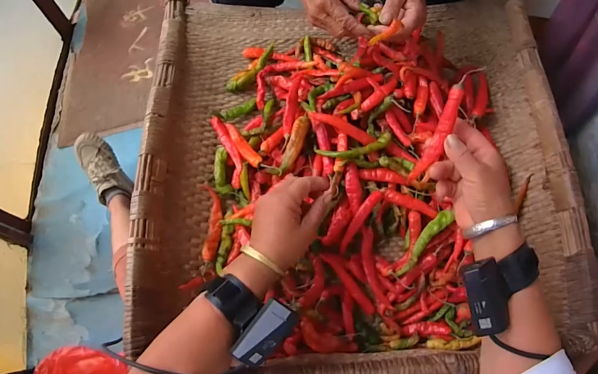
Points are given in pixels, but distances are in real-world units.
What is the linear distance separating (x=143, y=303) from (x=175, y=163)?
20.0 cm

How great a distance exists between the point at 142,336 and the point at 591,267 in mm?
536

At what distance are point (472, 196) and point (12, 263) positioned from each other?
104.9 centimetres

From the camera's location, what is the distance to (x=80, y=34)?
1.123m

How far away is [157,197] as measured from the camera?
44.7 cm

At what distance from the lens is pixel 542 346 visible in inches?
10.77

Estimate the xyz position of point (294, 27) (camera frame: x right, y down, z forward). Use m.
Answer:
(-0.003, -0.274, 0.602)

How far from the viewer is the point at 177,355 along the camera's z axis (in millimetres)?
304

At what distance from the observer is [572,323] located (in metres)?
0.335

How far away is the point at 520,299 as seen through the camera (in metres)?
0.291

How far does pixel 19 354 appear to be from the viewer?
0.703 meters

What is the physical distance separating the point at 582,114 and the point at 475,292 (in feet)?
1.919

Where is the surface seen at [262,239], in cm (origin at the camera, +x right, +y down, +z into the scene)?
(-3.7, 5.4, 37.9)

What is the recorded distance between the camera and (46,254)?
83.2 centimetres

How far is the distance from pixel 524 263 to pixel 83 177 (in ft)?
3.383

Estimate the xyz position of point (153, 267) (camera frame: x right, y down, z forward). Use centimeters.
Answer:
(-17.2, 9.9, 41.6)

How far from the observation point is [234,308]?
13.52 inches

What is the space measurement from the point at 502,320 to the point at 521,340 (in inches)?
1.26
